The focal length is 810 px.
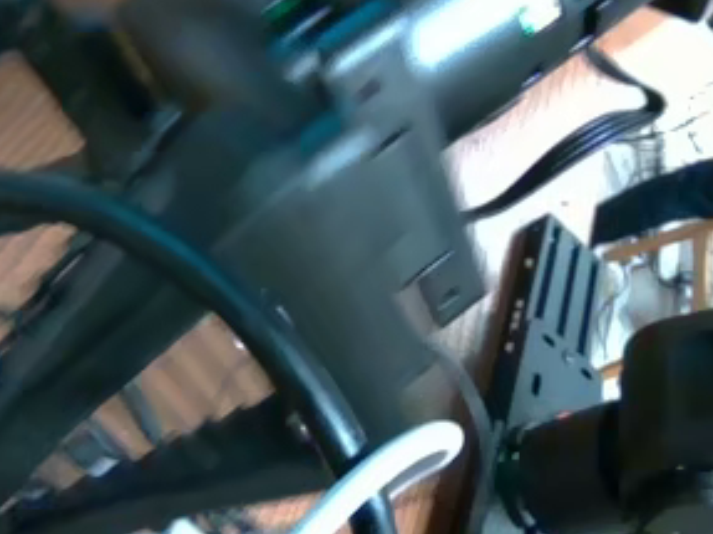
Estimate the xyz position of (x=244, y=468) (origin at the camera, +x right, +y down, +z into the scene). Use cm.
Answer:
(-1.7, 3.2, 12.5)

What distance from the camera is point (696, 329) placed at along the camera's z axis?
1.089ft

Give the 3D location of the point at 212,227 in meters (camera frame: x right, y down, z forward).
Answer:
(-0.017, -0.005, 0.099)

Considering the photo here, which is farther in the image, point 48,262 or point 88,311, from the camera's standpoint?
point 48,262

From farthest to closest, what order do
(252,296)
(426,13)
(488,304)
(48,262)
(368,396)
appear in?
(488,304) > (48,262) > (426,13) > (368,396) > (252,296)

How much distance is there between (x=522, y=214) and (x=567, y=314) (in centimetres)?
9.1

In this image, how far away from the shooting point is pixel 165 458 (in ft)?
0.42

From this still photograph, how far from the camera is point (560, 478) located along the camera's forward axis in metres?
0.37

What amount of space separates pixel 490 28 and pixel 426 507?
0.974 ft

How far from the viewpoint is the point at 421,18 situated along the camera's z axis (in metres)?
0.15

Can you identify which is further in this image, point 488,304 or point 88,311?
point 488,304

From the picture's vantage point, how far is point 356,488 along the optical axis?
9.0 centimetres

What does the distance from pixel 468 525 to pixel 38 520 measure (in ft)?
0.96

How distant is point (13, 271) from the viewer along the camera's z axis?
1.060 ft

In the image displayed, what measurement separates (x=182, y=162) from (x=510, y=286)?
0.43 m

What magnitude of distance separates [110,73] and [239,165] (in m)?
0.11

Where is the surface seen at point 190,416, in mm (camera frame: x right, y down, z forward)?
(-70, 64, 343)

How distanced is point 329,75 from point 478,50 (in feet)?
0.17

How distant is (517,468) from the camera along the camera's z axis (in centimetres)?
39.1

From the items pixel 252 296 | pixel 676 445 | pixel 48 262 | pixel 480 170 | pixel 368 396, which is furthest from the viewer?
pixel 480 170

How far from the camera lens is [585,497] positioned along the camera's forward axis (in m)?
0.36

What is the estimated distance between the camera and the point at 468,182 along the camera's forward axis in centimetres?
54.1

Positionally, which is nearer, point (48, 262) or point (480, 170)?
point (48, 262)
